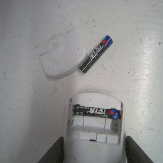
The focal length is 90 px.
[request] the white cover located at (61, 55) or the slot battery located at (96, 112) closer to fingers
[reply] slot battery
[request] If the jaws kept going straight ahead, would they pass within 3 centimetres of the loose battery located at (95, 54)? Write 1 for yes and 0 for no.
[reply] 0
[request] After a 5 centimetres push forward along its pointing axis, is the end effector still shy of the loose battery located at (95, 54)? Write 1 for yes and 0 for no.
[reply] 0
